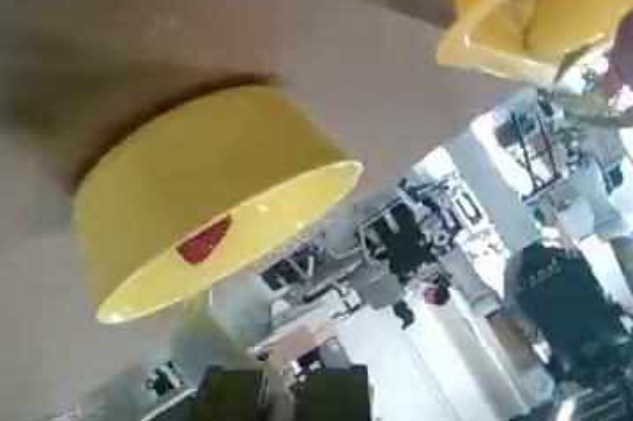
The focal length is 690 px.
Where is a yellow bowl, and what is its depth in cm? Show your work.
Location: (237, 160)
Endpoints: (84, 259), (314, 126)
Size in pixels = √((314 - 84)² + (259 - 126)²) = 266 px
Actual size ≈ 9.6 cm
Depth = focal length · actual size / size in pixels = 690 · 9.6 / 266 = 24.9 cm
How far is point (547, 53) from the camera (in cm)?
34.6
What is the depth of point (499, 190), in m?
2.28
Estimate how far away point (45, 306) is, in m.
0.39
